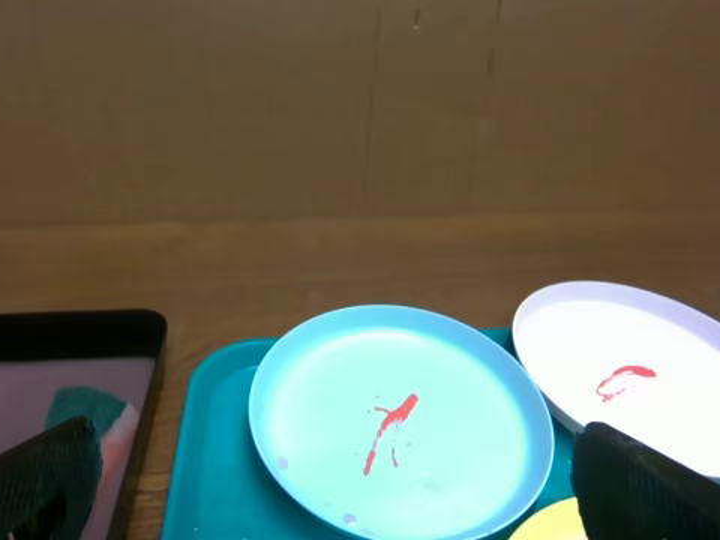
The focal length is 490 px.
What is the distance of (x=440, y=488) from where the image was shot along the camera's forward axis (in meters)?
0.277

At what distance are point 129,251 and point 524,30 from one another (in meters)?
0.518

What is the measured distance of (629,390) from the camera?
0.354m

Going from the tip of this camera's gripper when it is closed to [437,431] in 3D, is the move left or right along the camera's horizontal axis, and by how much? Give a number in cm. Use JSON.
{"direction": "right", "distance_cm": 5.4}

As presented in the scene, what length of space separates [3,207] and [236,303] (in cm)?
33.6

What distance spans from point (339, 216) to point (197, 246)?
186 mm

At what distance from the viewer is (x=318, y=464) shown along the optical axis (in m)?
0.284

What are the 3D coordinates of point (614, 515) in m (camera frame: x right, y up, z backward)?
(0.044, -0.042, -0.085)

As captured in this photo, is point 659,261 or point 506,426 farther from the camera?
point 659,261

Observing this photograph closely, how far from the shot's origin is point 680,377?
1.204 feet

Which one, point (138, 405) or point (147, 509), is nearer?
point (147, 509)

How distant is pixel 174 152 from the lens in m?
0.557

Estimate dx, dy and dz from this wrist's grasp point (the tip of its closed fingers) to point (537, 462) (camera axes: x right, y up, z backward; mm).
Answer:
(108, -78, -191)

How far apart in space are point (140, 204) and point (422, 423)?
44.0 centimetres

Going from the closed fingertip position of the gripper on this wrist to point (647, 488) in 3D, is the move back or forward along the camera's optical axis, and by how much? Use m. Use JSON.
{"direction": "back", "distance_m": 0.019}

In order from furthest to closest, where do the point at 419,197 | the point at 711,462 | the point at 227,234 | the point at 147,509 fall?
the point at 419,197
the point at 227,234
the point at 711,462
the point at 147,509

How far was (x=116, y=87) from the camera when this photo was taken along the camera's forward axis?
1.685 ft

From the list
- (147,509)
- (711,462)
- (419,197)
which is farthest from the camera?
(419,197)

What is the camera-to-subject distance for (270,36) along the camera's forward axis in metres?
0.524

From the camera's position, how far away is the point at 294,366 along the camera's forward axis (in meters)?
0.342

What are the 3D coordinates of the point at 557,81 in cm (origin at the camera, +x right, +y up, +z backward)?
(24.5, 23.5, -61.8)

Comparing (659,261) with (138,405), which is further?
(659,261)

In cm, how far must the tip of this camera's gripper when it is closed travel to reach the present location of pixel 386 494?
19.9

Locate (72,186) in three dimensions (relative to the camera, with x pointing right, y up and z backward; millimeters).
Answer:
(-335, 97, -549)

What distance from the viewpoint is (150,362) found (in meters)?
0.352

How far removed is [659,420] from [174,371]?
13.33 inches

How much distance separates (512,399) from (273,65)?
1.398 feet
